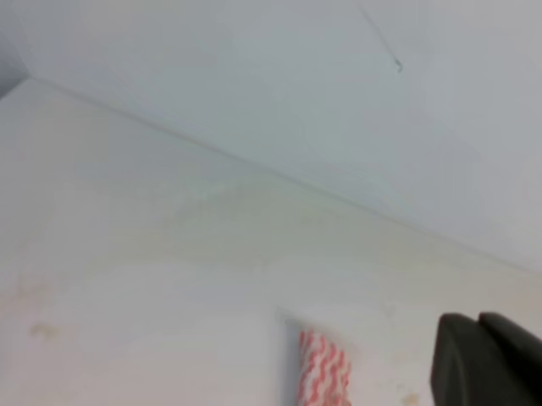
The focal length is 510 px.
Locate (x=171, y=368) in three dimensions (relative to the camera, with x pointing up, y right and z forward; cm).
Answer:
(-14.1, -8.5, 48.6)

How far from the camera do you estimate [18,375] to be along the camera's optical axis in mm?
432

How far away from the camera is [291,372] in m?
0.532

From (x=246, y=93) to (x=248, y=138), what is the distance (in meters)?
0.082

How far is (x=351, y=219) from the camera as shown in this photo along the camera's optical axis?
2.211 ft

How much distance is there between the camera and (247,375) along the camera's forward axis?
0.525 metres

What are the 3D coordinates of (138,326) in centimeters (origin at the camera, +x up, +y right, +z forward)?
(-10.4, -11.7, 49.1)

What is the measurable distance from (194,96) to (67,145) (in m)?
0.153

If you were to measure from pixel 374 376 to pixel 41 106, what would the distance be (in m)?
0.476

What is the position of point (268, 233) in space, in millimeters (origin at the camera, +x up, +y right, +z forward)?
(-19, 8, 653)

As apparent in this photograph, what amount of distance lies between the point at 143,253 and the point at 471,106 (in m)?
0.355

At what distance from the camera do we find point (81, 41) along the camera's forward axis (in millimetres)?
549

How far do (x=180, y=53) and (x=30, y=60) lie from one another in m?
0.199

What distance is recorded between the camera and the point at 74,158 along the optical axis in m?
0.578

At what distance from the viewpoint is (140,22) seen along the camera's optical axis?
0.504m

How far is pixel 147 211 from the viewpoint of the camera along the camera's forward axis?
1.882ft

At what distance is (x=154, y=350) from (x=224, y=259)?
145 millimetres

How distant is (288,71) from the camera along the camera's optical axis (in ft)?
1.713
